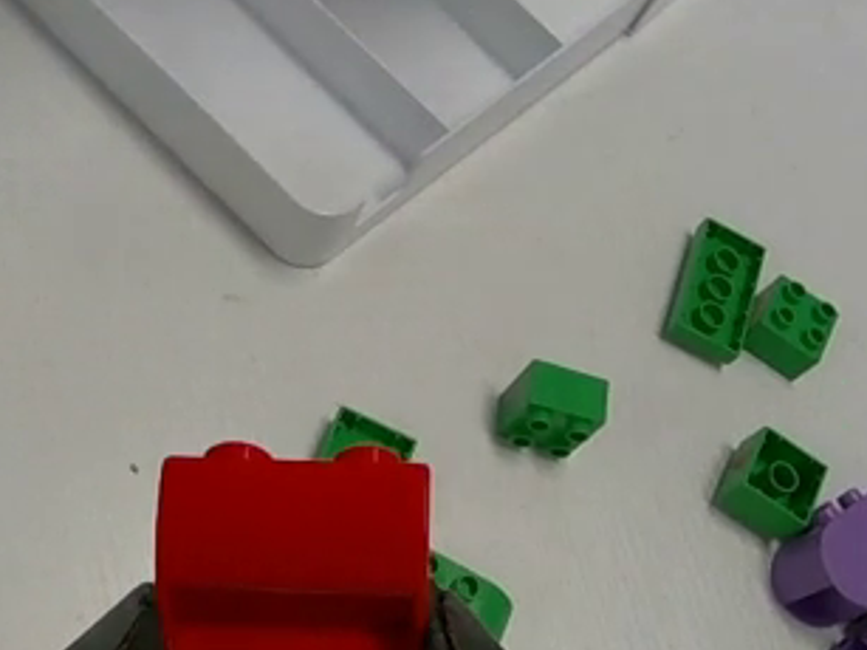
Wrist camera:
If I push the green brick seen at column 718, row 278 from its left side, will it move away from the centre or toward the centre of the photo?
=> away from the centre
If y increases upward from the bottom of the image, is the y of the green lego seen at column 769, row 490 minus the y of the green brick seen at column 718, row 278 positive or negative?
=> negative
